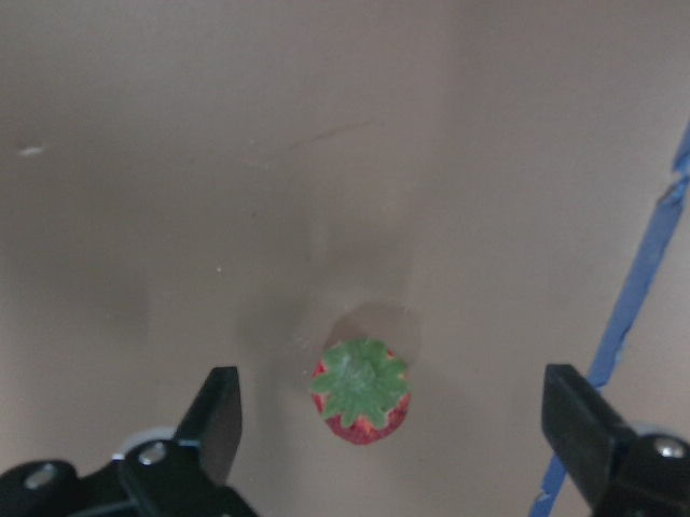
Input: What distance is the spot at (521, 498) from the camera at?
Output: ~217 mm
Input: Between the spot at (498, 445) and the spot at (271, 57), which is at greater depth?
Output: the spot at (498, 445)
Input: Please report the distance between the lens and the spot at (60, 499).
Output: ~90 mm
